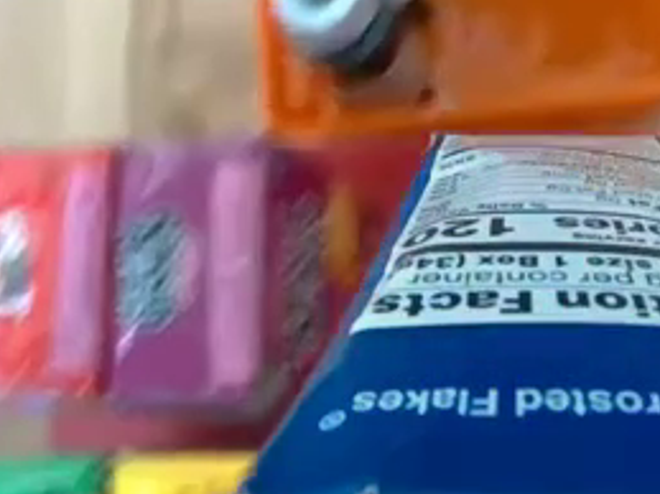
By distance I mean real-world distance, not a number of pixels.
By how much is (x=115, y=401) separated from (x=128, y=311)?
0.023m

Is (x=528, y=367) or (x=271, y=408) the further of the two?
(x=271, y=408)

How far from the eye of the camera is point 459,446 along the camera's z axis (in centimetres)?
5.0

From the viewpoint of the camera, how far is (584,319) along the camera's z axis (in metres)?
0.061

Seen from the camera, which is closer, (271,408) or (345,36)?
(271,408)

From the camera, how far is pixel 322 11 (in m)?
0.247

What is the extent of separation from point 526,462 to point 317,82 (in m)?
0.245

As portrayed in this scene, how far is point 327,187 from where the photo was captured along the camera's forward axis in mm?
260

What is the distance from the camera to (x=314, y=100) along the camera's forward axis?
0.948ft

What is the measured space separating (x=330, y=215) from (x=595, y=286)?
19.7 cm

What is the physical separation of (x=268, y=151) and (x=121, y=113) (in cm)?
17.9

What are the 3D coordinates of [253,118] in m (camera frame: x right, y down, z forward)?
(-0.030, -0.052, 0.359)

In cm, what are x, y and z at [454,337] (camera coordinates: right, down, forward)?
(0.9, 0.7, 6.0)

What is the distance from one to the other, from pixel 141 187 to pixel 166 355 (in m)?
0.043

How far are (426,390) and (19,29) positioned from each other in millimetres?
386

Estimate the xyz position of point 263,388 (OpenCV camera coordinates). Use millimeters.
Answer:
(-16, 35, 209)

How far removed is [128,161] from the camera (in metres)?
0.226

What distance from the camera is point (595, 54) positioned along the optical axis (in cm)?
31.8

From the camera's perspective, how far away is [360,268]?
28.6 centimetres

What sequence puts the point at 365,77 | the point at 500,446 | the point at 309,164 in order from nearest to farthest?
1. the point at 500,446
2. the point at 309,164
3. the point at 365,77

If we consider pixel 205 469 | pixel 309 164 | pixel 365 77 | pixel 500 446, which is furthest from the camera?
pixel 365 77

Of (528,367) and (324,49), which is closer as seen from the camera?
(528,367)

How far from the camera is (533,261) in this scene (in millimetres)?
70
